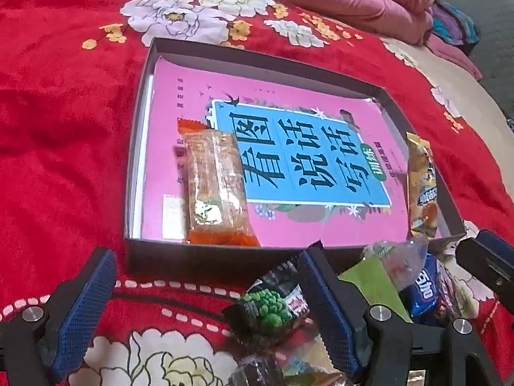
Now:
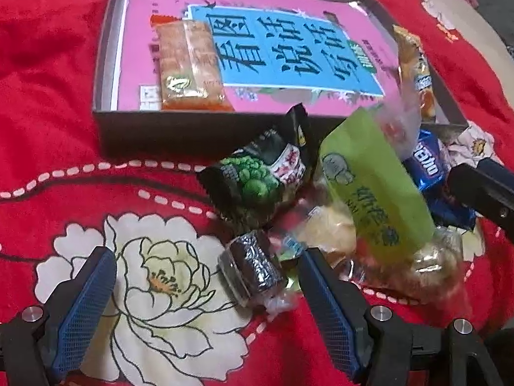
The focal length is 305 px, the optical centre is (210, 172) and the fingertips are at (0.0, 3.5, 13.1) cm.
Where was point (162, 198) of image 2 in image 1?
[182, 316]
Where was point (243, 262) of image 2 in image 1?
[255, 382]
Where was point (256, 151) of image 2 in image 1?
[274, 282]
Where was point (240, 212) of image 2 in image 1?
[255, 337]
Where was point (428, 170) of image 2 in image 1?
[424, 294]
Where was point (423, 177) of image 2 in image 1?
[419, 301]
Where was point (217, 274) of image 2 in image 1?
out of view
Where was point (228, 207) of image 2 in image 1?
[245, 334]
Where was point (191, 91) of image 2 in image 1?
[218, 219]
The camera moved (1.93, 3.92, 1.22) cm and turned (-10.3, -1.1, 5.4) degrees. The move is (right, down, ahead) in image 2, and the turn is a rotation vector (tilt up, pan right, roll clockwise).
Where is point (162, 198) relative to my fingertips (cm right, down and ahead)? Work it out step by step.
Same point in image 1: (182, 316)
Lens distortion: too large to triangulate
Depth ≈ 15.7 cm
Right of the camera = (x - centre x) × depth / focal length = (162 - 210) × 15.7 / 305 = -2.5 cm
Down from the camera = (y - centre y) × depth / focal length = (198 - 172) × 15.7 / 305 = 1.3 cm
From the fingertips = (right, down, depth) - fingertips = (-2.5, 1.3, 15.7) - (0.0, 3.5, 13.1) = (-2.5, -2.2, 2.6) cm
Between the fingers? no
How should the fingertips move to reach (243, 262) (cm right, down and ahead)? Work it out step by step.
Same point in image 1: (255, 382)
Lens distortion: too large to triangulate
Depth ≈ 12.8 cm
Right of the camera = (x - centre x) × depth / focal length = (243 - 210) × 12.8 / 305 = 1.4 cm
Down from the camera = (y - centre y) × depth / focal length = (262 - 172) × 12.8 / 305 = 3.8 cm
From the fingertips = (right, down, depth) - fingertips = (1.4, 3.8, 12.8) - (0.0, 3.5, 13.1) = (1.4, 0.3, -0.3) cm
Between the fingers? yes
